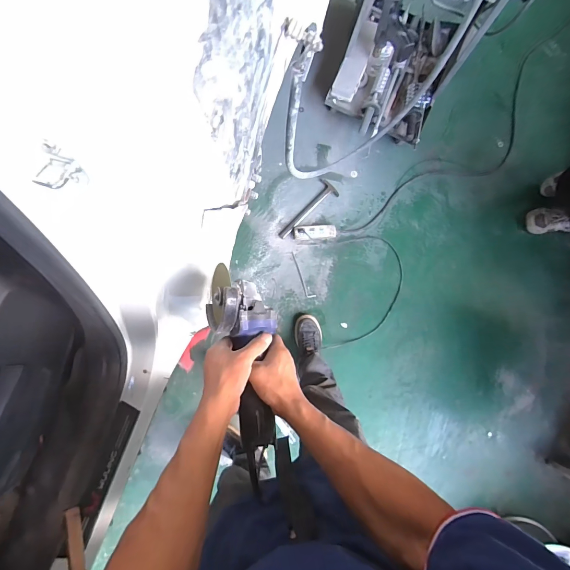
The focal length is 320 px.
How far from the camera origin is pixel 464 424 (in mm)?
1360

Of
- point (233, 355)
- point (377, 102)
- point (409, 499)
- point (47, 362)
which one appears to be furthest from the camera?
point (377, 102)

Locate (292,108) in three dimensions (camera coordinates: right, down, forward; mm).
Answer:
(14, -330, 599)

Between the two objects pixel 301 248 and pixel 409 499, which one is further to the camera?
pixel 301 248

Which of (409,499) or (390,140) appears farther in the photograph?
(390,140)

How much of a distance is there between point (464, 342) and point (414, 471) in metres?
0.588

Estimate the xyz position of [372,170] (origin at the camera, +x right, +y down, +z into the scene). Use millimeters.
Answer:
(393, -515, 1439)

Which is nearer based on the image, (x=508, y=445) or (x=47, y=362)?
(x=47, y=362)

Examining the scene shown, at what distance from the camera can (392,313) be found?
1380 millimetres

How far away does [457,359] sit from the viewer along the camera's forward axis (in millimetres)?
1402

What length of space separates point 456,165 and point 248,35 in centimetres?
147.7

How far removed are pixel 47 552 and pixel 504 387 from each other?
1.663m

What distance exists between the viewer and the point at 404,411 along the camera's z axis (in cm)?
135.3

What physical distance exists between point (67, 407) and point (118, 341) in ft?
0.712

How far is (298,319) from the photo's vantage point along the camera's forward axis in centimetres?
132.5

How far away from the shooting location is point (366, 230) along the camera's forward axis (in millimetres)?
1395

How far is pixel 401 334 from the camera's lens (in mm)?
1388

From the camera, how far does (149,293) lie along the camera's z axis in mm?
567

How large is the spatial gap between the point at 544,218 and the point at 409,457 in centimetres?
119.8

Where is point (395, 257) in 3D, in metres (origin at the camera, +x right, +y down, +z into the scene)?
(0.485, -0.122, 1.398)

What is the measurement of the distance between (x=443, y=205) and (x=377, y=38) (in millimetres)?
739

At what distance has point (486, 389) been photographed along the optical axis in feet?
4.512

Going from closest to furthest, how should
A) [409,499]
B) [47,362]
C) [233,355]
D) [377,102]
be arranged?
[409,499] → [233,355] → [47,362] → [377,102]
